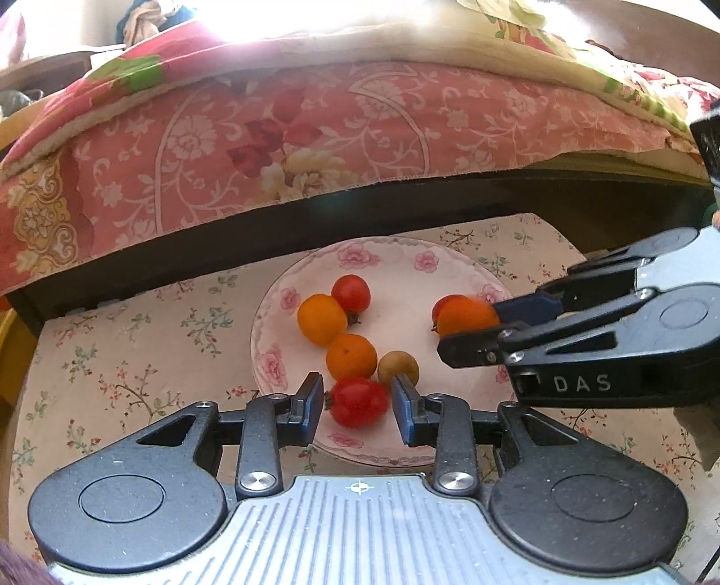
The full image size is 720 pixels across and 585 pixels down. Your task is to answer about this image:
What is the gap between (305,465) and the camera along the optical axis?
181 millimetres

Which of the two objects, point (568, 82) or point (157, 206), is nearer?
point (157, 206)

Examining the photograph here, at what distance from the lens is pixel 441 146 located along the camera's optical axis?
0.288 metres

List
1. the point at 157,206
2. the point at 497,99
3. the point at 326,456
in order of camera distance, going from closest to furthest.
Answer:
the point at 326,456 < the point at 157,206 < the point at 497,99

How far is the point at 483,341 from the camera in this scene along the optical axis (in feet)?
0.485

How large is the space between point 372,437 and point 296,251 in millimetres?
192

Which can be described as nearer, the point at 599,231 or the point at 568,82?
the point at 568,82

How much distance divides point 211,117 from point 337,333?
0.656ft

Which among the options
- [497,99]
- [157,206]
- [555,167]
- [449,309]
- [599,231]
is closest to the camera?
[449,309]

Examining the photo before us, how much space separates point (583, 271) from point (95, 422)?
34.1 cm

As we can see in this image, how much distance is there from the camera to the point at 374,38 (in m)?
0.220

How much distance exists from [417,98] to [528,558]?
1.052 ft

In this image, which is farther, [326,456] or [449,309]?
[449,309]

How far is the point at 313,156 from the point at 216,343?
171 mm

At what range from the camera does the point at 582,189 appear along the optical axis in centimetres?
37.2

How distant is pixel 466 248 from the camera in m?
0.315

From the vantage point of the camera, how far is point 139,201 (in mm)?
235

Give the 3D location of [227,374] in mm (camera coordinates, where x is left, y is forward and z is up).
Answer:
(93, 223, -50)

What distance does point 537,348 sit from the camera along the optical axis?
0.346 ft

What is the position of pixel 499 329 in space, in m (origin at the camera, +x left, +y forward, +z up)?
(-0.062, 0.140, -0.011)

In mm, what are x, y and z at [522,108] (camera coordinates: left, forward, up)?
(-176, 286, 210)

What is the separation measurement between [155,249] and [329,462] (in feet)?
0.753

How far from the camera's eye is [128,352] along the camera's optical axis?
22.9cm
